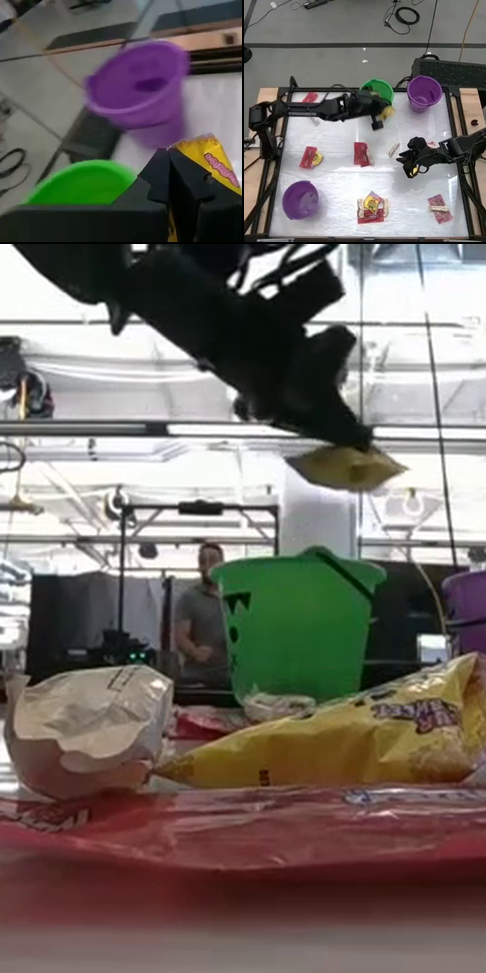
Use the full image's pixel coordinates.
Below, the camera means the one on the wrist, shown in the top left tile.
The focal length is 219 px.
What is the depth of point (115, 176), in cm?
23.2
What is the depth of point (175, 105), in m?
0.318
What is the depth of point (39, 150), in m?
1.932
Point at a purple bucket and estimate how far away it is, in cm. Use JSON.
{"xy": [137, 91], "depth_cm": 43.2}
